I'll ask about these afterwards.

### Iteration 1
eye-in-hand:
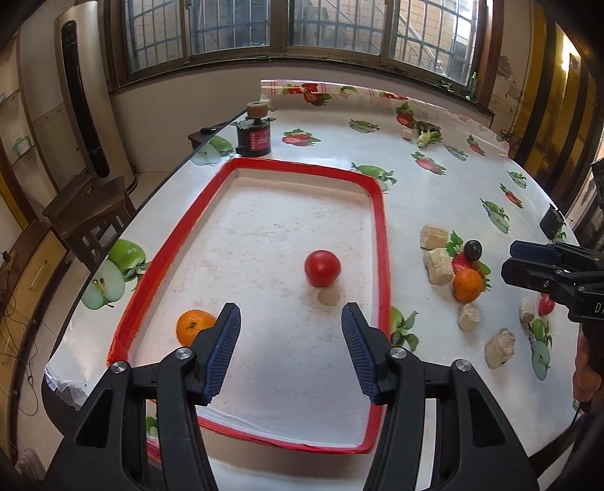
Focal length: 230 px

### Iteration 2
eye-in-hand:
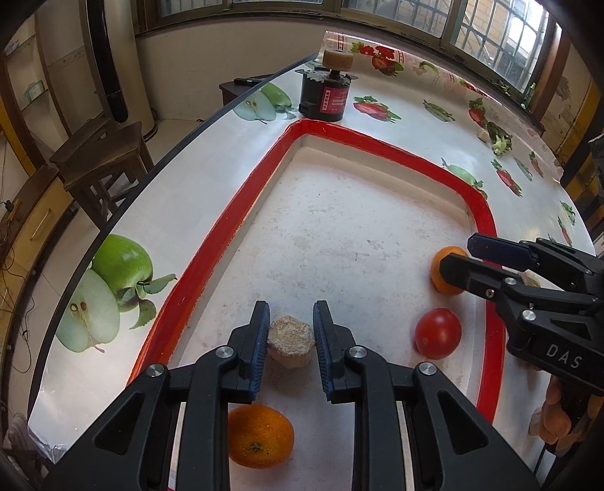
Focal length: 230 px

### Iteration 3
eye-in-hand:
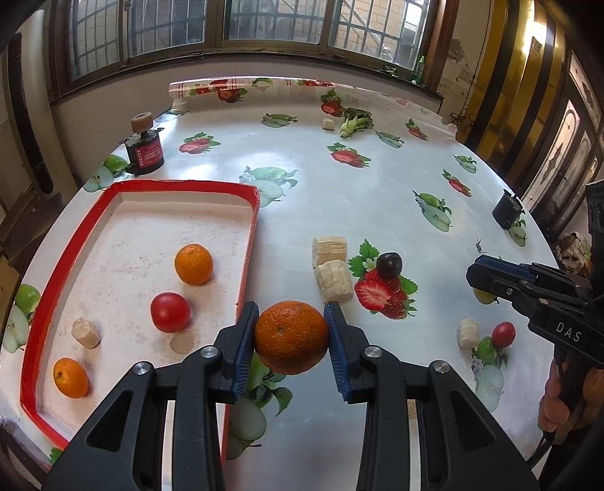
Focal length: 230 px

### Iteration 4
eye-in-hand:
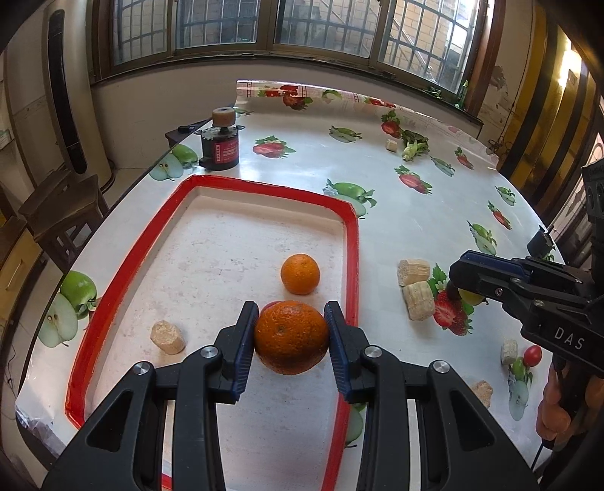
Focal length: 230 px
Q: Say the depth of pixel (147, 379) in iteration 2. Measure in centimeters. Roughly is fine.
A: 6
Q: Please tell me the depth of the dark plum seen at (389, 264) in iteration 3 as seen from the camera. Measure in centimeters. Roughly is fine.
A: 21
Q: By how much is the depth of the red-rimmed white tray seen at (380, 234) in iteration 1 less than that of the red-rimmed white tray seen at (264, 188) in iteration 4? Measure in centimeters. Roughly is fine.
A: 4
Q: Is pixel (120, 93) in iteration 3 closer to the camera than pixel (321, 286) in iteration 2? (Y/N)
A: N
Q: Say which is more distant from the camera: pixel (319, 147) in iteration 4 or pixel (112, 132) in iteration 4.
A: pixel (112, 132) in iteration 4
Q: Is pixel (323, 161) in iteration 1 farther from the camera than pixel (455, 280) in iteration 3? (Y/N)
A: Y
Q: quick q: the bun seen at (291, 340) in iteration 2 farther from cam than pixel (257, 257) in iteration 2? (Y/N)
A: N
